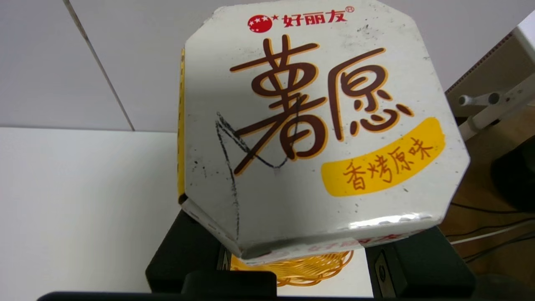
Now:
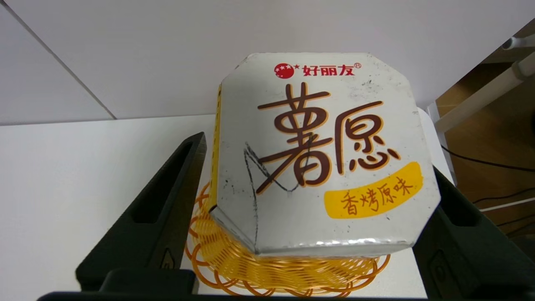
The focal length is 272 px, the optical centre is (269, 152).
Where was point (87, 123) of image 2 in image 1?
[109, 133]
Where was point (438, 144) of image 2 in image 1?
hidden
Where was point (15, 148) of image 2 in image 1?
[45, 148]
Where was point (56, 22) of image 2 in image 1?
[116, 55]
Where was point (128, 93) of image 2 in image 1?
[151, 110]
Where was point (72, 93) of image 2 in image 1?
[107, 106]
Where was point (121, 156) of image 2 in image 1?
[136, 162]
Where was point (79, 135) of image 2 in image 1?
[101, 142]
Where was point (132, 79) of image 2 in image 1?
[158, 100]
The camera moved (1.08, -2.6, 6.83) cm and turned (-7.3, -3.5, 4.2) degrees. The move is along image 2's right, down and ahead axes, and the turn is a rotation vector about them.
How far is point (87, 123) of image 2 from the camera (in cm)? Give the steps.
Same point in image 1: (109, 133)
Lens distortion: small
Without the rotation = (109, 133) rotated by (7.3, 3.5, -4.2) degrees = (126, 110)
Disparity in x = 126 − 87 = 39 px
Pixels from centre = 126 − 269 = -143 px
Depth = (focal length × move right − pixels from centre × move ahead) ÷ disparity = (272 × 1.08 − (-143) × 6.83) ÷ 39 = (293.76 − (-976.69)) ÷ 39 = 1270.45 ÷ 39 = 32.6 cm
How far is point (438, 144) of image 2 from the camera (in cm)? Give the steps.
Same point in image 1: hidden, so can't triangulate
Depth by eye ≈ 35.3 cm
